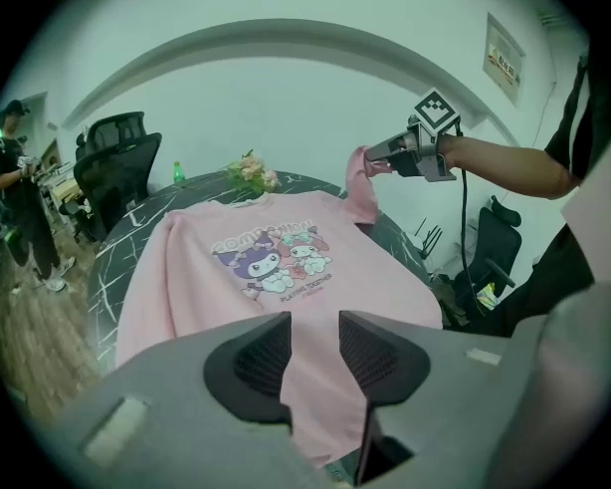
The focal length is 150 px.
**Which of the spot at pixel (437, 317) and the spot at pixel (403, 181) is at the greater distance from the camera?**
the spot at pixel (403, 181)

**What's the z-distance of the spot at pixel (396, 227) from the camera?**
42.4 centimeters

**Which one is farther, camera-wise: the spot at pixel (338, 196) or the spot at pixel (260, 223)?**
the spot at pixel (338, 196)

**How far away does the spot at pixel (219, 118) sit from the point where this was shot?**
68.7 centimeters

